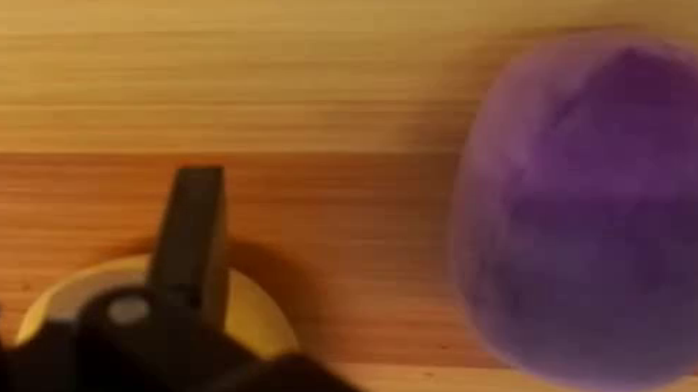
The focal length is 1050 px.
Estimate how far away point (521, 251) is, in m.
0.193
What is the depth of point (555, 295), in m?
0.193
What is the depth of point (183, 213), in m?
0.137
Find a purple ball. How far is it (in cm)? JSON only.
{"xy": [610, 226], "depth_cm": 18.8}
